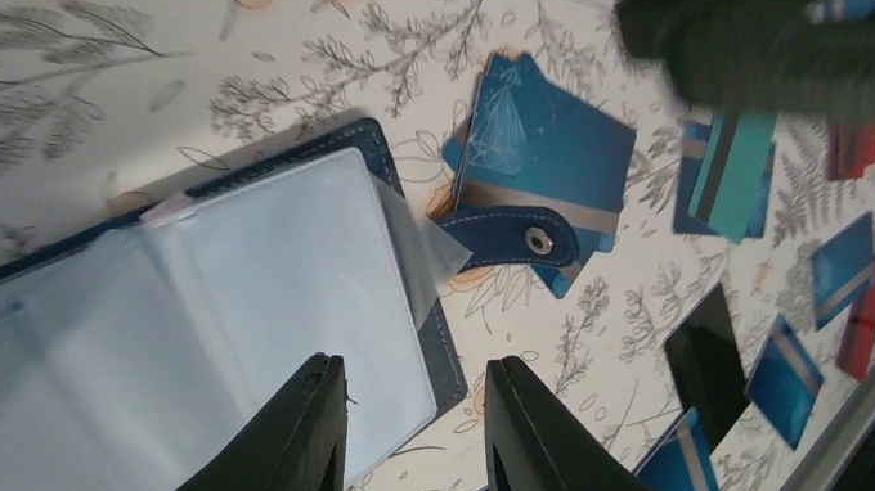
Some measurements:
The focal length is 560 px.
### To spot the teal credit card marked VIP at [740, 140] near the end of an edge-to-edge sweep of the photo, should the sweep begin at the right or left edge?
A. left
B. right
A

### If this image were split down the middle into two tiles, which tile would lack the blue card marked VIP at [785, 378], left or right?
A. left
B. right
A

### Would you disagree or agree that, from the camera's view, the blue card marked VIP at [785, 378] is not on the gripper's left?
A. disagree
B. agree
B

